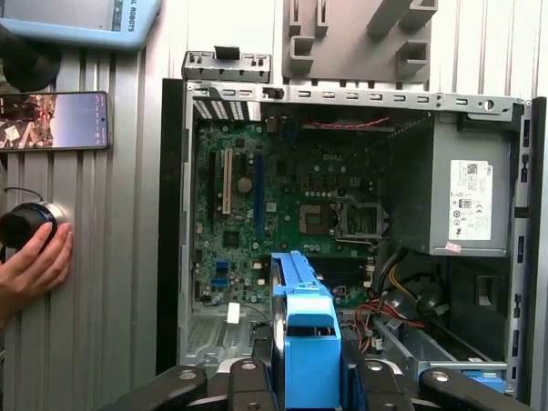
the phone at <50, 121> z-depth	0.481 meters
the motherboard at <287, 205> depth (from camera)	0.484 meters
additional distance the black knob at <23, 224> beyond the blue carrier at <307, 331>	0.308 meters
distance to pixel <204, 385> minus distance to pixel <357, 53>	-0.393 meters
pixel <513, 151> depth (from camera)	0.344 meters
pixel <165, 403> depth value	0.093 meters
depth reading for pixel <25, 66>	0.468 meters
